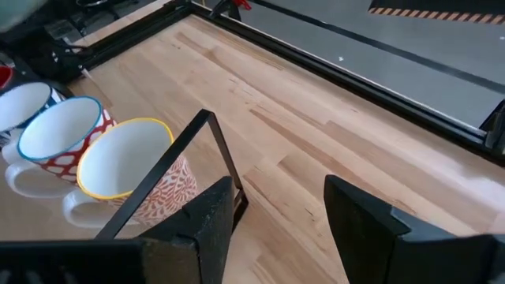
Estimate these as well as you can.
<question>Quick sanity check: is the white handle at (24, 166) closer than 10 centimetres to the end effector tips?</question>
<answer>no</answer>
<question>Quick sanity check: is the red-patterned mug at (57, 137) closer than 10 centimetres to the end effector tips?</question>
<answer>no</answer>
